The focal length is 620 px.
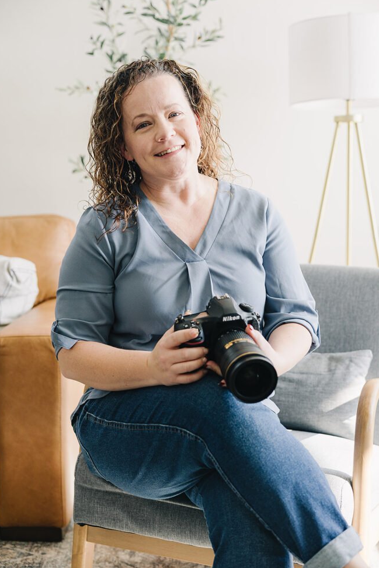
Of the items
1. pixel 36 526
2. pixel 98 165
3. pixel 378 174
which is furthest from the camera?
pixel 378 174

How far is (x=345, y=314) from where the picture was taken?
5.27 feet

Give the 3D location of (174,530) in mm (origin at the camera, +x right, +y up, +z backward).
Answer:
(-30, -491, -1241)

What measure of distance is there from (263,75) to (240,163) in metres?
0.35

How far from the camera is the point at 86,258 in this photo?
1.25 m

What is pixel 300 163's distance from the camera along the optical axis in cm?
248

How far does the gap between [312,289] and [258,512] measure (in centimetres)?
82

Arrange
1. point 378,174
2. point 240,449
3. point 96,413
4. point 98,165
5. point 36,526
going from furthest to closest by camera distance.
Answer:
point 378,174 → point 36,526 → point 98,165 → point 96,413 → point 240,449

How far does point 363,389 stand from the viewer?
1.28 meters

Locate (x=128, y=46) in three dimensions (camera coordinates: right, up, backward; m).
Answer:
(-0.24, 0.95, -2.51)

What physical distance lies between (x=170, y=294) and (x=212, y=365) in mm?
235

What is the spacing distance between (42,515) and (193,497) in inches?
29.8

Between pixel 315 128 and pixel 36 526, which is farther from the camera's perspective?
pixel 315 128

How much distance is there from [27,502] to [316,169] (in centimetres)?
161

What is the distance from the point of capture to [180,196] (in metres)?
1.37

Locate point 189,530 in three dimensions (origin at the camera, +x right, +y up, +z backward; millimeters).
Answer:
(0, -487, -1232)

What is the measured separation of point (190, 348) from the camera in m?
1.02

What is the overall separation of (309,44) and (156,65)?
81 centimetres

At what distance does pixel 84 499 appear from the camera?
1.30 m

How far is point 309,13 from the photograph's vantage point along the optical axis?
2402 millimetres

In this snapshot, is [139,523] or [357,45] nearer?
[139,523]

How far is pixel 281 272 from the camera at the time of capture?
1336mm
